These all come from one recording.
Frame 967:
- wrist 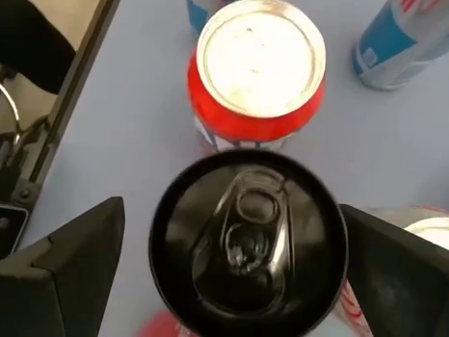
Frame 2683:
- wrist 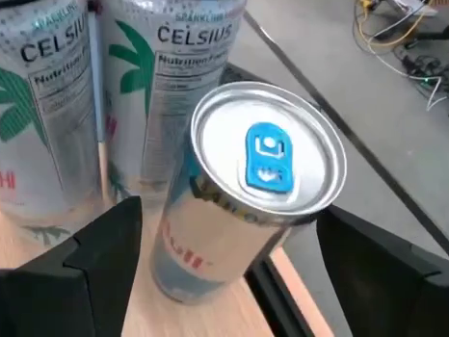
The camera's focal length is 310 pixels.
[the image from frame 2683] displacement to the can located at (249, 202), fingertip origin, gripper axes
Right: 2 millimeters / up: 15 millimeters / back: 18 millimeters
